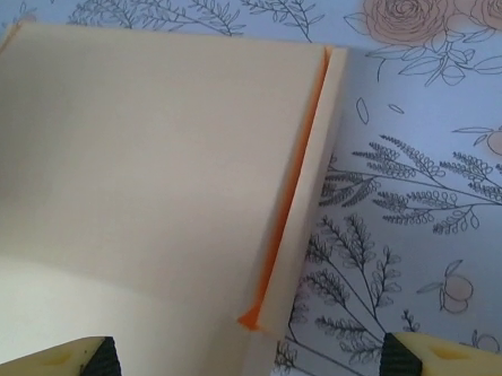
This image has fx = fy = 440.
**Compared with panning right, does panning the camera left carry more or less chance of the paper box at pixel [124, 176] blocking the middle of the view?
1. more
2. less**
1. more

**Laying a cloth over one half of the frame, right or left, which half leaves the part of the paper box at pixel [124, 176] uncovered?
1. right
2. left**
1. right

